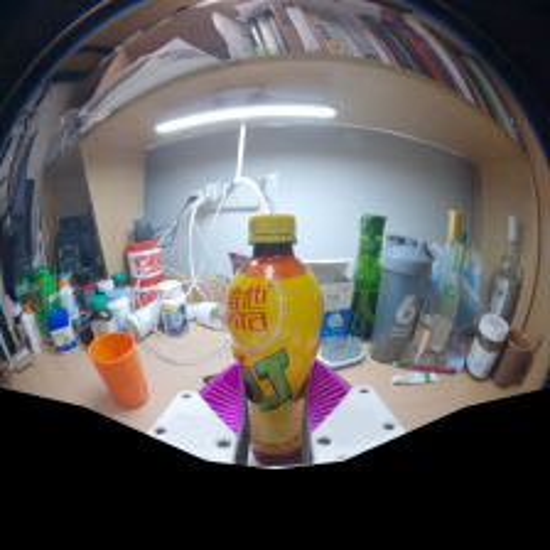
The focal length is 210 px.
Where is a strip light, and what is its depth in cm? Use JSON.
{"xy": [254, 111], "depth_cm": 26.3}
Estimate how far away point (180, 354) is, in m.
0.348
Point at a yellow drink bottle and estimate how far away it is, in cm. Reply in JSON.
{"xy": [273, 300], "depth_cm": 9.1}
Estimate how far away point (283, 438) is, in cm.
11.9
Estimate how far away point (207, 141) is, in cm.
54.6
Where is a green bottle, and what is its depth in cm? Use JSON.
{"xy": [367, 266], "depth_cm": 37.8}
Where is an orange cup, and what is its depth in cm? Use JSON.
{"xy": [123, 381], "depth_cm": 18.7}
